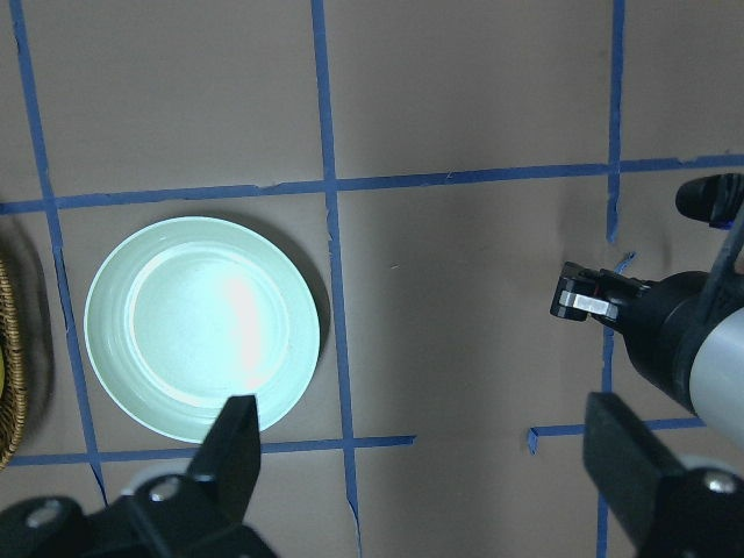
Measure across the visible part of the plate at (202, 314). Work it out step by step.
Real span ≈ 19.7 cm
Edges: (88, 349), (314, 305)
Apparent span = sqrt((314 - 88)^2 + (349 - 305)^2) = 230 px
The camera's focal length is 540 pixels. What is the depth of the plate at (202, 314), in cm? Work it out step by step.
Distance from the camera = focal length * real span / apparent span = 540 * 19.7 / 230 = 46.3 cm
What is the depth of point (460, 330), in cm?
48.5
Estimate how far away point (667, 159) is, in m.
0.456
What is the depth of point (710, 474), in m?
0.103
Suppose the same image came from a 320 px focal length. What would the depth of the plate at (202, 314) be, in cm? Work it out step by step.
Distance from the camera = focal length * real span / apparent span = 320 * 19.7 / 230 = 27.4 cm
